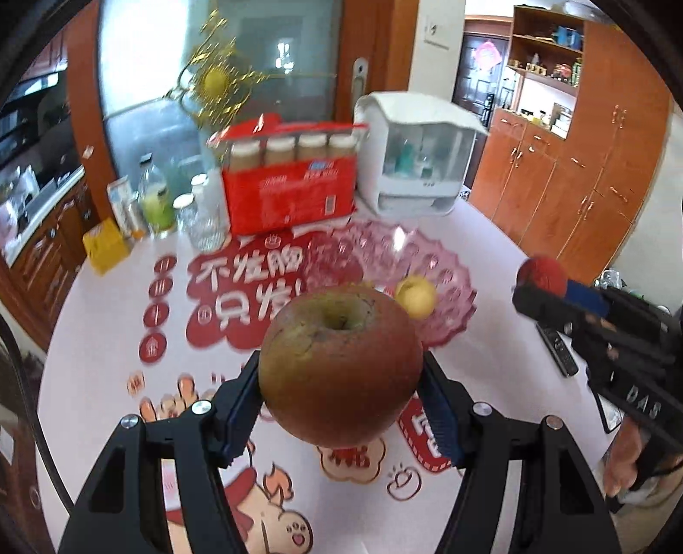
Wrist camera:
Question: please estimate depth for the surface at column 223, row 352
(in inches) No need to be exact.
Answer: It's about 14 inches away.

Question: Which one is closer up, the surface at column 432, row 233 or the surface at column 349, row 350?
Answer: The surface at column 349, row 350, I think.

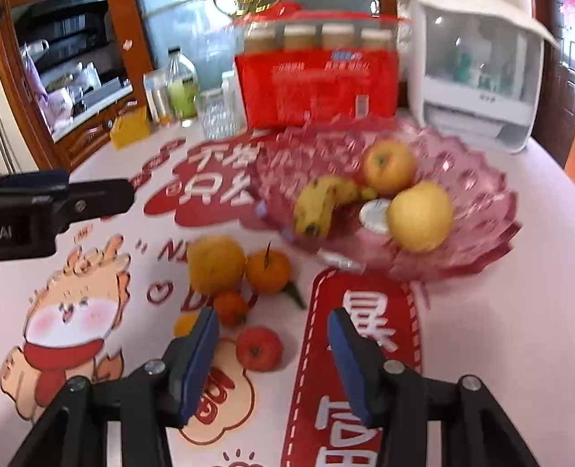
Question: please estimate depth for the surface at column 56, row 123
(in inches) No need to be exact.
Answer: It's about 39 inches away.

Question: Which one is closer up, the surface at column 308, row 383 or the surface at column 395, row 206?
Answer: The surface at column 308, row 383, I think.

